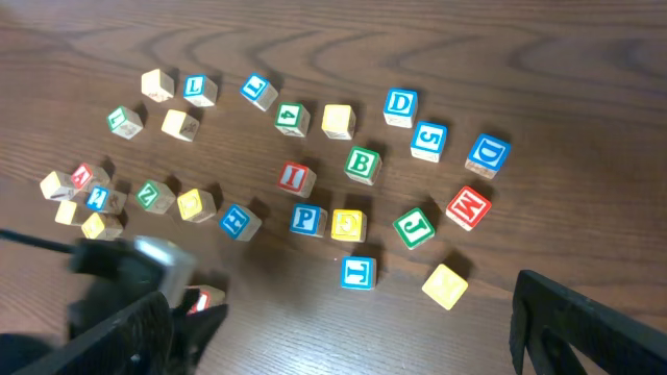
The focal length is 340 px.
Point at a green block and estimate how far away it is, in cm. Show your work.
Position in the image: (413, 227)
Opposite edges: (405, 215), (423, 242)
Apparent span = sqrt((423 - 405)^2 + (242 - 215)^2) = 32 px
Real span: about 3.0 cm
Depth = focal length * real span / apparent span = 340 * 3.0 / 32 = 31.9 cm
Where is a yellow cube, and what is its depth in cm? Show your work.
Position in the image: (445, 285)
Opposite edges: (434, 300), (455, 274)
Apparent span = sqrt((455 - 434)^2 + (300 - 274)^2) = 33 px
Real span: about 3.0 cm
Depth = focal length * real span / apparent span = 340 * 3.0 / 33 = 30.9 cm
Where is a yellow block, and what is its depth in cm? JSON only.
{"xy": [191, 206], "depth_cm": 40.4}
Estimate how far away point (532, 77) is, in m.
0.36
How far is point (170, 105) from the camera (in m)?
0.49
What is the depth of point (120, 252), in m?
0.22
